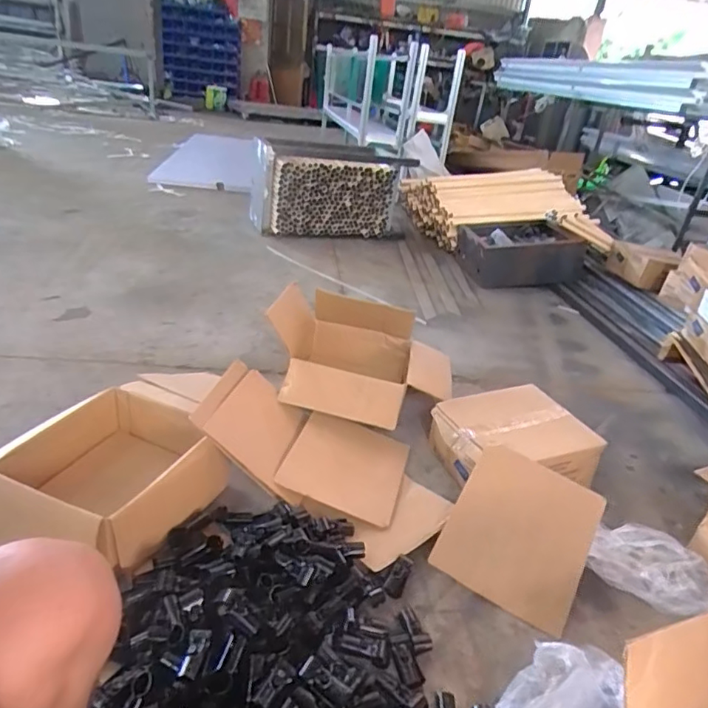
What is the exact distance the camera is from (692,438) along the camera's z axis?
1583 millimetres

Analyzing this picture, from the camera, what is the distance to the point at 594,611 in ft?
3.23

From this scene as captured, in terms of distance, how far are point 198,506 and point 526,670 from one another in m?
0.70

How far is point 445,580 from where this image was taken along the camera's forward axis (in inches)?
39.75

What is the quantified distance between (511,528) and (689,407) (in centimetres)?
105.7

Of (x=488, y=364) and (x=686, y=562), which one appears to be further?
(x=488, y=364)

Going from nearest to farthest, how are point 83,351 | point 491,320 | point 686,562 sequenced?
point 686,562, point 83,351, point 491,320

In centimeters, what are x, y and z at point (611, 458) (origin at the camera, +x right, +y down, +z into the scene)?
(69.8, 28.3, 144.6)

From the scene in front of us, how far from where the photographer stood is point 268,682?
757 mm

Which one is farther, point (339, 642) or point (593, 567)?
point (593, 567)

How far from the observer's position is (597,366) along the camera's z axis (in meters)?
2.01

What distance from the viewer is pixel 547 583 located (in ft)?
3.29

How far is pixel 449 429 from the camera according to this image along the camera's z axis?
4.219 ft

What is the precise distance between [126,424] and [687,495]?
139.7 cm

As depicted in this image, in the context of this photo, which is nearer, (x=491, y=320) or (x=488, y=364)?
(x=488, y=364)

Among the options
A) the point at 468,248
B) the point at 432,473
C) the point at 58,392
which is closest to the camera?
the point at 432,473

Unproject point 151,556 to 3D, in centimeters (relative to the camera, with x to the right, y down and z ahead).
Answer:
(-37.3, 37.3, 98.6)

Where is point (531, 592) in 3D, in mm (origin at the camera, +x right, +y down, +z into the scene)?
(329, 444, 992)

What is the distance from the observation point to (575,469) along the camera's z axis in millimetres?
1234

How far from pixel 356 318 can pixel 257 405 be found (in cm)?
45.0

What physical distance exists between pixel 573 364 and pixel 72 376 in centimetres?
166.9

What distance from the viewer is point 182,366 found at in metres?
1.62

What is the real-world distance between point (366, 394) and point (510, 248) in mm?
1575
